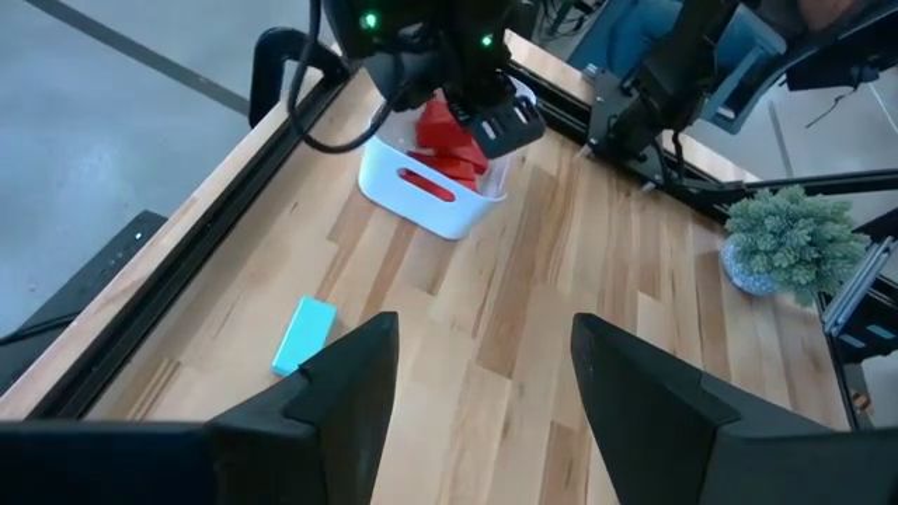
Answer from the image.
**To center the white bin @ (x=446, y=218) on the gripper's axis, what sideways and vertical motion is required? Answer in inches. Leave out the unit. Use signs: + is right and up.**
-0.6, -2.3

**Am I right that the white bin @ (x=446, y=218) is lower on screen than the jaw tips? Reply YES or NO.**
NO

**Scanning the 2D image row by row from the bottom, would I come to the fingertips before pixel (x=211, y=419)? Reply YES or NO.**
NO

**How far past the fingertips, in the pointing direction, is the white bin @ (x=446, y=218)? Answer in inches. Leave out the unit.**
12.9

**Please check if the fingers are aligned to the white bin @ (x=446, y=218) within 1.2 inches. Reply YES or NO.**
NO

